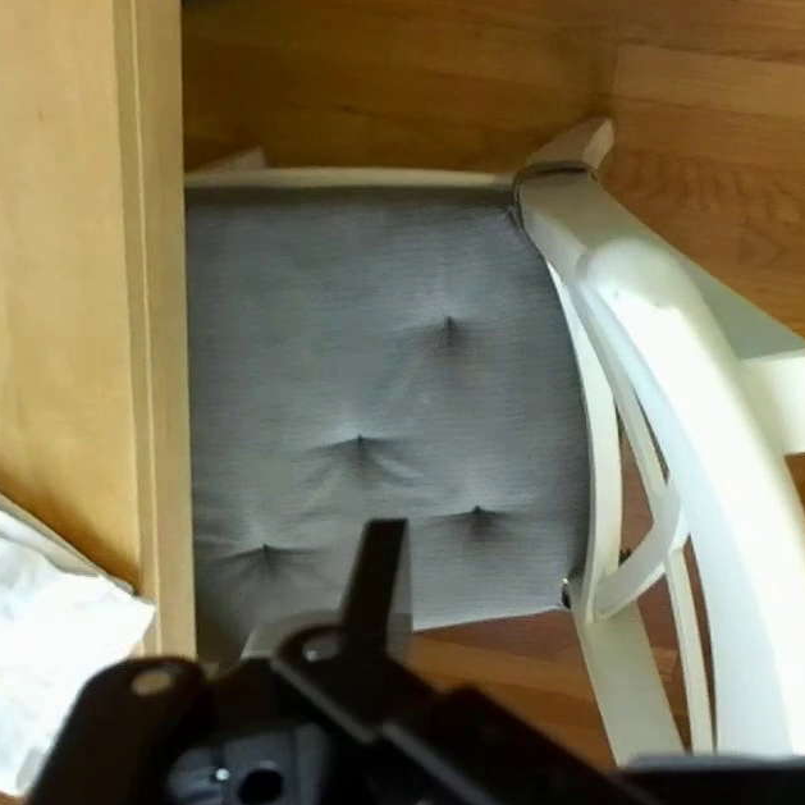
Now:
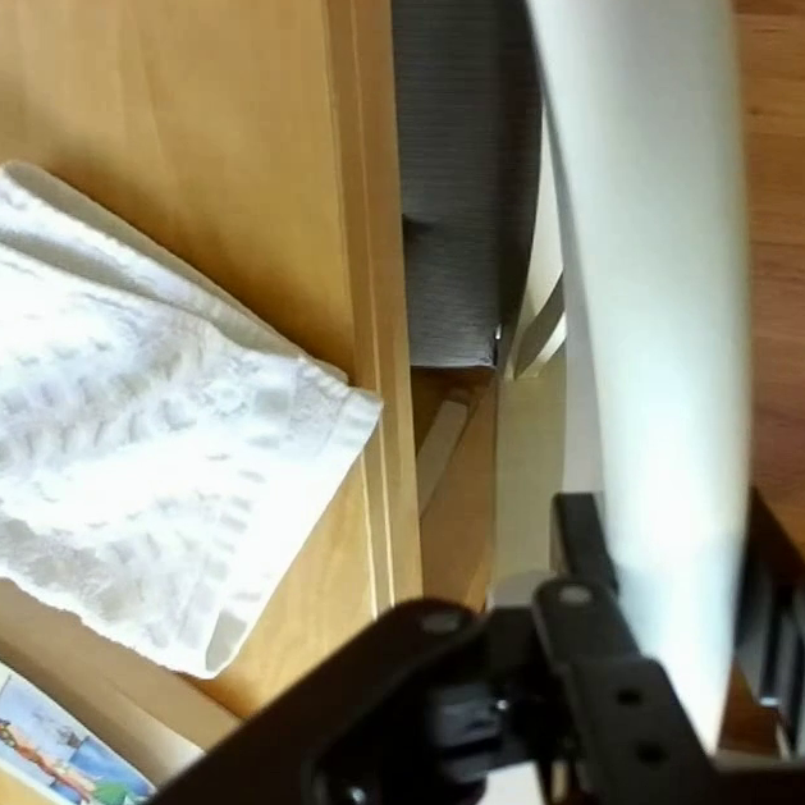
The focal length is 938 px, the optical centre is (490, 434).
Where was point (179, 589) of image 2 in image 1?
[1, 730]
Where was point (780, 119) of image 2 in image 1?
hidden
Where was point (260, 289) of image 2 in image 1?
[77, 532]
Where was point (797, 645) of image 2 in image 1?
on the gripper
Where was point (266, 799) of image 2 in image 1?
on the gripper
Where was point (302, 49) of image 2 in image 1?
[113, 404]
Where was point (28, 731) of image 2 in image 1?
out of view
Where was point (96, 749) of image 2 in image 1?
out of view
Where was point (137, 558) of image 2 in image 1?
out of view
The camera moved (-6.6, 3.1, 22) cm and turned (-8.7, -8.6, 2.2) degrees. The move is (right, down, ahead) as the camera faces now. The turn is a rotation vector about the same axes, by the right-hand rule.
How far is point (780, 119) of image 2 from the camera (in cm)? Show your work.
Match in image 1: hidden, so can't triangulate
Estimated depth ≈ 99.8 cm
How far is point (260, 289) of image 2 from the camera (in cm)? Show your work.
Match in image 1: (77, 532)
Lens distortion: small
Without the rotation = (77, 532) rotated by (8.7, 8.6, -2.2) degrees = (239, 400)
Parallax in y = 400 - 289 = 111 px
Pixels from centre = 400 - 434 = -34 px
Depth = (focal length · move down - pixels from centre · move ahead) / parallax = (938 · 3.1 - (-34) · 22) / 111 = (2907.8 - (-748)) / 111 = 3655.8 / 111 = 32.9 cm
